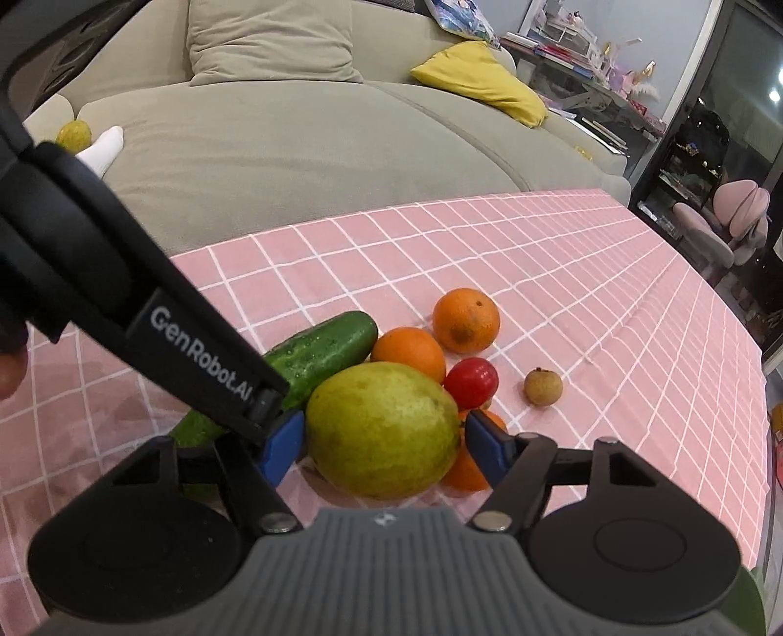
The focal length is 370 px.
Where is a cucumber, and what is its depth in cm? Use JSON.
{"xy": [338, 343], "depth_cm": 18.9}
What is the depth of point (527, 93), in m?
1.009
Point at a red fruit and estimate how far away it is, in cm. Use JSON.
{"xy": [471, 380], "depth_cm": 19.0}
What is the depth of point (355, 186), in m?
0.403
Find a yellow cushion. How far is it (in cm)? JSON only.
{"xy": [466, 69], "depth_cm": 96.7}
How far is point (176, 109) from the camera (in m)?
0.430
